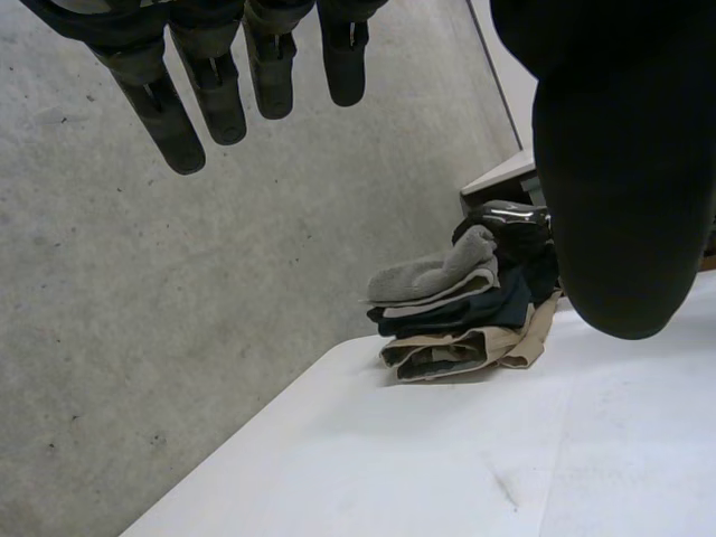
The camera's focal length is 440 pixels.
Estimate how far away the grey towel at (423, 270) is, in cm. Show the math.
Real span ≈ 18.1 cm
Endpoints: (369, 284), (492, 253)
Span in pixels = √((492 - 369)² + (284 - 253)²) = 127 px
Depth = focal length · real span / span in pixels = 440 · 18.1 / 127 = 62.7 cm
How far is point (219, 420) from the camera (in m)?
0.739
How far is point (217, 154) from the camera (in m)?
0.863
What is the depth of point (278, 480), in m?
0.541
